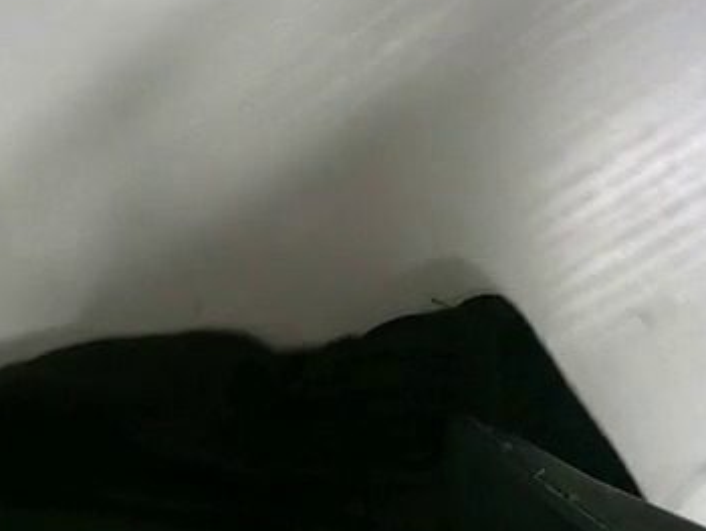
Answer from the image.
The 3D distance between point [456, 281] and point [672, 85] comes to 51 millimetres.
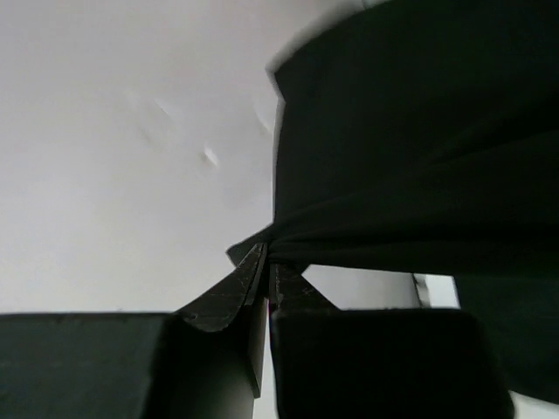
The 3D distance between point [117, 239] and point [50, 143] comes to 68 millimetres.
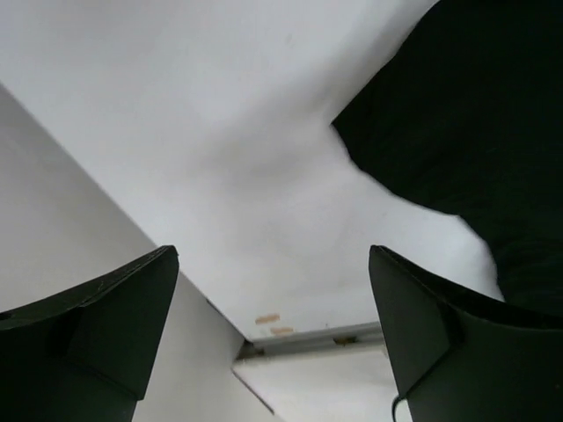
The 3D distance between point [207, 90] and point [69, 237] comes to 178 millimetres.
